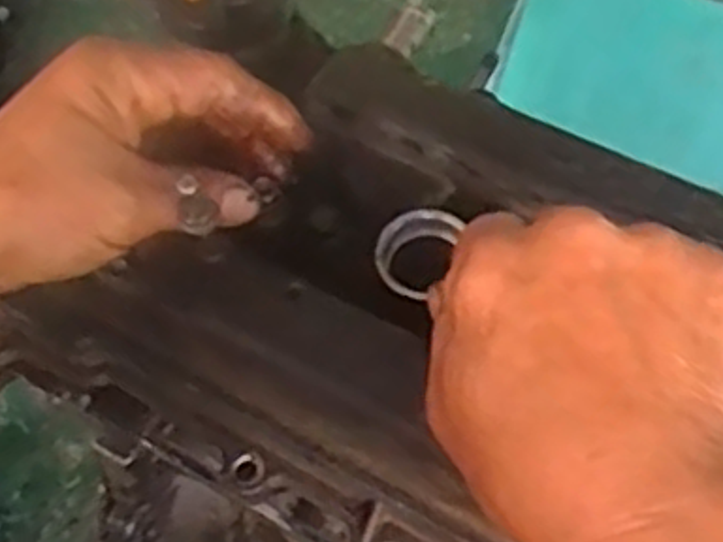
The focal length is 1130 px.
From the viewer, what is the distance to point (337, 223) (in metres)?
0.43

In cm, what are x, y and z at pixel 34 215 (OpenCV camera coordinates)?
(-10.2, -1.7, 34.4)

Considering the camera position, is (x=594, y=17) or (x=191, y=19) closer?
(x=191, y=19)

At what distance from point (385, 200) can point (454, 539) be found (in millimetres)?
128

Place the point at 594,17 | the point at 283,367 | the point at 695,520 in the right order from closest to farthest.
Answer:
the point at 695,520 → the point at 283,367 → the point at 594,17

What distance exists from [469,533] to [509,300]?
4.70 inches

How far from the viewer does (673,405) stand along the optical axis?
0.940ft

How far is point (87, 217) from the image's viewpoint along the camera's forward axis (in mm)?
352

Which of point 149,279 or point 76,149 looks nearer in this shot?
point 76,149

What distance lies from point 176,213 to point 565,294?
133 millimetres

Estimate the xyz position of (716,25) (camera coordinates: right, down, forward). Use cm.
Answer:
(26.9, -18.8, 89.7)

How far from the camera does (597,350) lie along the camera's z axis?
29.4 cm

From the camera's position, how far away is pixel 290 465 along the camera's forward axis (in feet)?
1.40

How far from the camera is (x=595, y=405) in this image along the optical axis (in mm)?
287

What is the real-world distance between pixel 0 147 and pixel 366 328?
13.4 centimetres

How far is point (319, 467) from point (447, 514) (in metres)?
0.05

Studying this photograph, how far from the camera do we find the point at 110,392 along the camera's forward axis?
1.511 feet

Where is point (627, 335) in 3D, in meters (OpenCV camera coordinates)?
(0.067, 0.016, 0.295)

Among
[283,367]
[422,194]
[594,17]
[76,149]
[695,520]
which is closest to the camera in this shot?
[695,520]

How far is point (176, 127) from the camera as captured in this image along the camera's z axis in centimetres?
39.8

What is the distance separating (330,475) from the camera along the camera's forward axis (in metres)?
0.41
